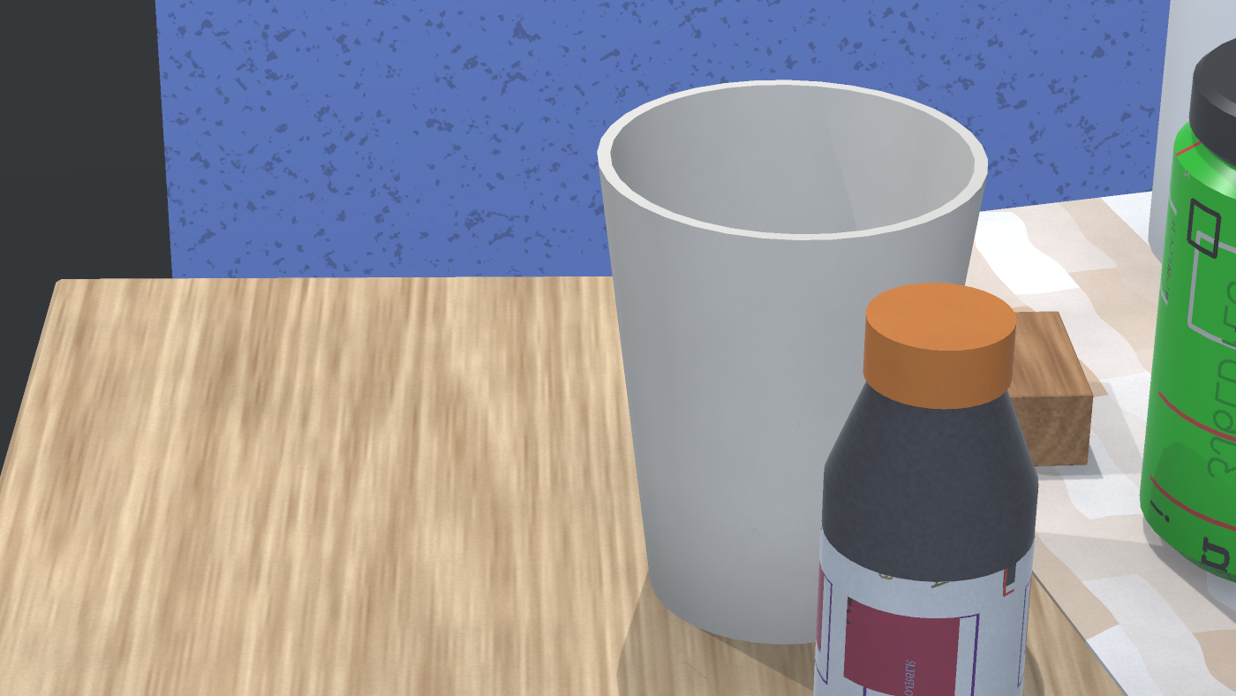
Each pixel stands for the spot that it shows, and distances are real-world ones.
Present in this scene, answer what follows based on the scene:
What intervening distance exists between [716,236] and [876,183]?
0.085m

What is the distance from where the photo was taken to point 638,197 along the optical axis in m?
0.701

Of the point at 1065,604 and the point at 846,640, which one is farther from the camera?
the point at 1065,604

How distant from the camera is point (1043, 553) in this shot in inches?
30.79

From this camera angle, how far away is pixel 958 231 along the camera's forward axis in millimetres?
704

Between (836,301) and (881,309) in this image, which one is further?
(836,301)

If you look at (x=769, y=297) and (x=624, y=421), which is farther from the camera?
(x=624, y=421)

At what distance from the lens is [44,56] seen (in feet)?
9.907

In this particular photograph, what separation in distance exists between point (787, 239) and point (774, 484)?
0.066 metres

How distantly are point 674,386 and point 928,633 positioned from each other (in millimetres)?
103

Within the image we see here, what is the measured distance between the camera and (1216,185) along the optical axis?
2.390ft

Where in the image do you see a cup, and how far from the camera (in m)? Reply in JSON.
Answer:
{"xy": [764, 315], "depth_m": 0.695}

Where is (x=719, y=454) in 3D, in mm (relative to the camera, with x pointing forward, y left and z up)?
(720, -23, -24)

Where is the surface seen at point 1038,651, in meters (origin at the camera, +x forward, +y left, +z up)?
(0.745, -0.099, -0.071)

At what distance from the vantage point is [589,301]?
35.61 inches

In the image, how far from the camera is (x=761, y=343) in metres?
0.699

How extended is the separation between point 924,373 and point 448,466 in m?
0.224

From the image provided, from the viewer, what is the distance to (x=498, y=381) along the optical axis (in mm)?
861
